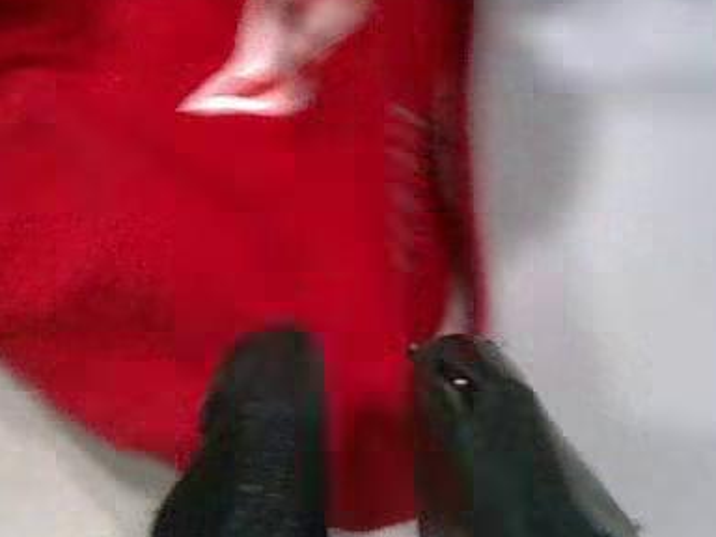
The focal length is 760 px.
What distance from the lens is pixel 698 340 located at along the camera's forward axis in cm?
17.9

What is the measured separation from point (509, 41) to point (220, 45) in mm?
101

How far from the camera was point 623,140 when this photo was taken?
20.9 cm

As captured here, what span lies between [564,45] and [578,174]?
1.79 inches

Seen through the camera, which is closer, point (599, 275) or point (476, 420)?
point (476, 420)

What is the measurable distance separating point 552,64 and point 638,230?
0.193 feet

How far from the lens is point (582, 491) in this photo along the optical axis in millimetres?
67

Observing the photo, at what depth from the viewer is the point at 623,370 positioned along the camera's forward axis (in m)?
0.18

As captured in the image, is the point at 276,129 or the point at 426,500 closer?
the point at 426,500

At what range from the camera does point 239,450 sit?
2.62 inches

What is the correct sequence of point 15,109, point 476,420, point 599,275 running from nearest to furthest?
1. point 476,420
2. point 599,275
3. point 15,109

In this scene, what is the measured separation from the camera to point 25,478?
0.639ft

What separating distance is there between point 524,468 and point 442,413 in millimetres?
12

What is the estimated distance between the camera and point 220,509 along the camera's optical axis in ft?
0.20

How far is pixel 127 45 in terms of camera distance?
0.28m

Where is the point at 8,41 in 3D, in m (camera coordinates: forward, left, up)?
(0.262, 0.124, 0.080)

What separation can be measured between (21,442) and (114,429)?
1.27 inches

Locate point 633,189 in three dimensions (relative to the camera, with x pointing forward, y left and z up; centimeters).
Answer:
(20.2, -7.0, 2.0)

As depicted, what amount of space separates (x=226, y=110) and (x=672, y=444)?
0.17 m

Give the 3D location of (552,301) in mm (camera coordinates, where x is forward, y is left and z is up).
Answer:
(190, -47, -8)

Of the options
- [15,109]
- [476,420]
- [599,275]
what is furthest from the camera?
[15,109]

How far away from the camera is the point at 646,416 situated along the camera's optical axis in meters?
0.17
